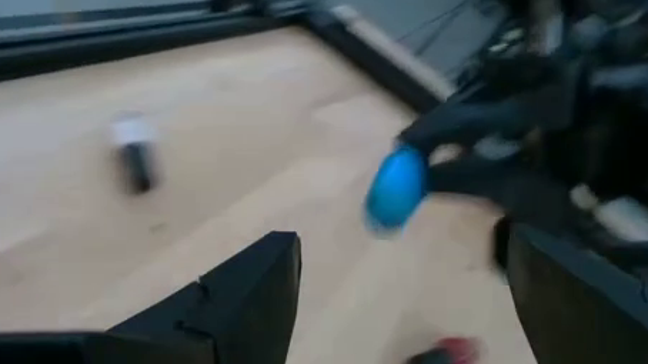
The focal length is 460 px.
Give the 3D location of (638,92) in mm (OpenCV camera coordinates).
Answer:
(142, -41, 196)

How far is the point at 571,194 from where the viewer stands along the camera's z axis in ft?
0.73

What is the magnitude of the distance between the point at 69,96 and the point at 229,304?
1.027 ft

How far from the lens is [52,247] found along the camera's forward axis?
24.8 centimetres

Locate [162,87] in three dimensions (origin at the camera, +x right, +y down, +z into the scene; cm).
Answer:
(-13.0, -7.6, 37.9)

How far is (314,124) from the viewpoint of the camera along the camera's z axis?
447mm

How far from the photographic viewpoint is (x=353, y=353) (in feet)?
0.93

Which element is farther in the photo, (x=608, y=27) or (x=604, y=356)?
(x=608, y=27)

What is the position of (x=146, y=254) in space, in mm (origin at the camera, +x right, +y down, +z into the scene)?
(-99, 41, 270)

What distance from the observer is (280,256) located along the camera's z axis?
8.8 cm

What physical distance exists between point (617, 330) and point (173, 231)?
0.26m

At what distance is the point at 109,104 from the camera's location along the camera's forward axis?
338mm

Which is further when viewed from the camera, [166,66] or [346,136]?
[346,136]

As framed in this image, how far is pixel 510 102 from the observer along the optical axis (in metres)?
0.21

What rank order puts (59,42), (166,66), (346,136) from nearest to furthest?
(59,42)
(166,66)
(346,136)

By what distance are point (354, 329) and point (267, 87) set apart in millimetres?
253

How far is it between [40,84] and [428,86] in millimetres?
452

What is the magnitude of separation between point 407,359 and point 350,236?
0.324 feet

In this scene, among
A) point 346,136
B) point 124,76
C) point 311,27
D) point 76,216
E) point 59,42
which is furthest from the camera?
point 311,27

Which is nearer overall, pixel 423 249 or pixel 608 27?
pixel 608 27

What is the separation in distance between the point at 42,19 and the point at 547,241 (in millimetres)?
2081

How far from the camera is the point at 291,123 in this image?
16.96 inches

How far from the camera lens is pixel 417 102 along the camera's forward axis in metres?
0.57
